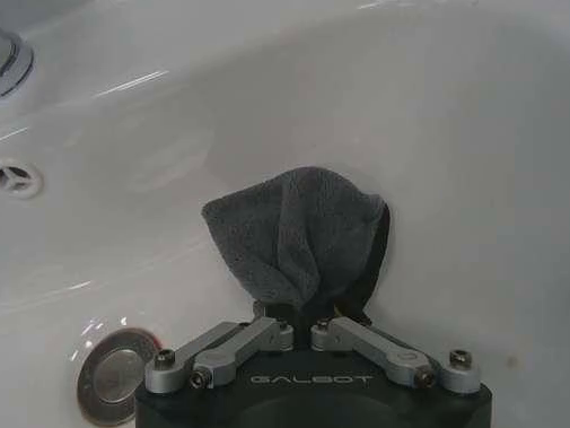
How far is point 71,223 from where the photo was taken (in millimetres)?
254

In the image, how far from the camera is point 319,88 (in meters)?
0.215

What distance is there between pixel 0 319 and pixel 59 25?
192mm

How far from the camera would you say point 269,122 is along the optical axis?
8.88 inches

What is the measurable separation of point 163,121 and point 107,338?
0.492 feet

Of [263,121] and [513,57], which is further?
[263,121]

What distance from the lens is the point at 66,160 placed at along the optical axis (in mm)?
229

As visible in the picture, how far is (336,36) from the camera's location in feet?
0.670

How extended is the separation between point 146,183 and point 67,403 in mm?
152

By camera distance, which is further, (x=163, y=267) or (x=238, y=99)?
(x=163, y=267)

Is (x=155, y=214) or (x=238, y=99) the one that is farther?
(x=155, y=214)

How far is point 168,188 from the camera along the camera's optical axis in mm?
247

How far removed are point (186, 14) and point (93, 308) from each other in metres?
0.191

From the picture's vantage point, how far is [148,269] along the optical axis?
0.275 meters

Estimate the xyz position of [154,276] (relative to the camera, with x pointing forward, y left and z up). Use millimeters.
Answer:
(276, 84, -39)

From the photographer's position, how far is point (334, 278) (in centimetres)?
19.8

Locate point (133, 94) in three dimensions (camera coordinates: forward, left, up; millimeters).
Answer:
(216, 76, 60)
